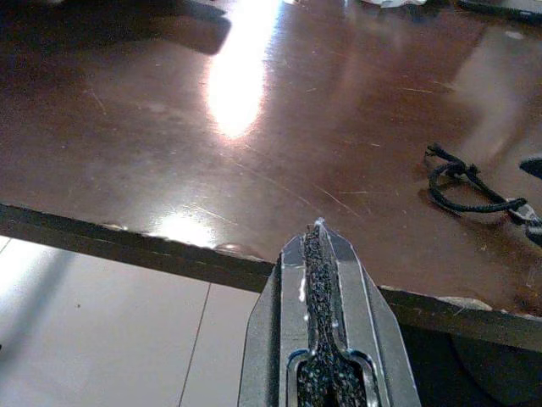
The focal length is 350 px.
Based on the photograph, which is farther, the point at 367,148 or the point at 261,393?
the point at 367,148

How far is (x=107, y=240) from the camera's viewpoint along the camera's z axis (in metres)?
0.20

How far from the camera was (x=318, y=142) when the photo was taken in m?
0.27

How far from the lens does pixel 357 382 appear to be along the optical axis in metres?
0.06

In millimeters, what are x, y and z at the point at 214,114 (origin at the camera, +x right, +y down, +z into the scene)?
(-47, -70, 276)

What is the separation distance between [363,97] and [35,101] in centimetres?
27.3

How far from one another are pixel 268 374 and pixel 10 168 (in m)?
0.22

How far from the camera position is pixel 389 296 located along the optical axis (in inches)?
7.88

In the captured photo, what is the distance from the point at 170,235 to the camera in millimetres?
196

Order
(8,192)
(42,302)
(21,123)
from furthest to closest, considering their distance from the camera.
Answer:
1. (42,302)
2. (21,123)
3. (8,192)

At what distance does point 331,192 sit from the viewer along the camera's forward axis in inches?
9.44

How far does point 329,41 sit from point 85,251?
0.34 m

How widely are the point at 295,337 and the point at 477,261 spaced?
19.9cm

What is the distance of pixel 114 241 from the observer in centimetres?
20.0

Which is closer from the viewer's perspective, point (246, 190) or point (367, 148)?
point (246, 190)

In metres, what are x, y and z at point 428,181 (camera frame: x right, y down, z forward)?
(0.118, -0.015, 0.263)

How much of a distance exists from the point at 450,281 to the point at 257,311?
17.1cm

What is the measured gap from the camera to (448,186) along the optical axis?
0.26 meters

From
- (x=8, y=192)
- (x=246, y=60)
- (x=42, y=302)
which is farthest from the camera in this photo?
(x=42, y=302)

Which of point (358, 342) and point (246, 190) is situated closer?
point (358, 342)

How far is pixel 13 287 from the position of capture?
0.84m

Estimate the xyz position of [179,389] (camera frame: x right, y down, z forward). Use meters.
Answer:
(-0.213, 0.426, 0.772)

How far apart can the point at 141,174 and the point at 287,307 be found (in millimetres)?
176
